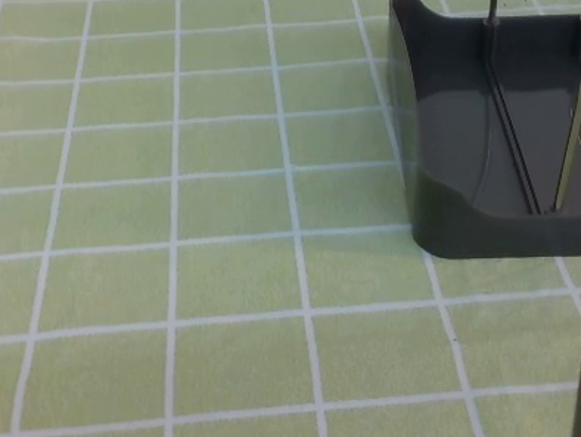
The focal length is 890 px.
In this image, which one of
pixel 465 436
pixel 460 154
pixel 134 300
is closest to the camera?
pixel 465 436

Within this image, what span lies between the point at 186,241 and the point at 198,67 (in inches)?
5.16

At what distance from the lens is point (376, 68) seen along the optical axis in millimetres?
457

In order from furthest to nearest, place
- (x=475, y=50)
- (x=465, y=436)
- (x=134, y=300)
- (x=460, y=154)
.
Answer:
(x=475, y=50) > (x=460, y=154) > (x=134, y=300) > (x=465, y=436)

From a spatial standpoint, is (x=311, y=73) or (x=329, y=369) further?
(x=311, y=73)

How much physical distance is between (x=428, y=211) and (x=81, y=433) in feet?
0.51

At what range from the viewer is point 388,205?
379 mm

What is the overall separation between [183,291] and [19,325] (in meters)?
0.06

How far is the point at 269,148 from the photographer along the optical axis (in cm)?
41.1

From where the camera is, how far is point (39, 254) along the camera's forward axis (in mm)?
364

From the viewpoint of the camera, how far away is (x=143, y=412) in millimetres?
307

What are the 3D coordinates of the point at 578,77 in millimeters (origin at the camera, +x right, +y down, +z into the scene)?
(146, -71, 447)

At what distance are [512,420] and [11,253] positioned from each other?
8.08 inches

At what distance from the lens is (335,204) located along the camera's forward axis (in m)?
0.38

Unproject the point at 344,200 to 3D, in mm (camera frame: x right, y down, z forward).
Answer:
(23, -8, 383)

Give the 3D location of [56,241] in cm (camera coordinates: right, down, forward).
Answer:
(-9.6, 0.9, 36.9)

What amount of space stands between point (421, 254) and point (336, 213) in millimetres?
42

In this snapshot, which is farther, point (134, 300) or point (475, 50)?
point (475, 50)

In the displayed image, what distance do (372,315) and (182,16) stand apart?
24.2 cm

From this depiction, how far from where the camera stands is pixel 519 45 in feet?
1.50

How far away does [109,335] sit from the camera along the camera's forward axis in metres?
0.33

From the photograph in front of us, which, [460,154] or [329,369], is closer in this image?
[329,369]

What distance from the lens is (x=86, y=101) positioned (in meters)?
0.44
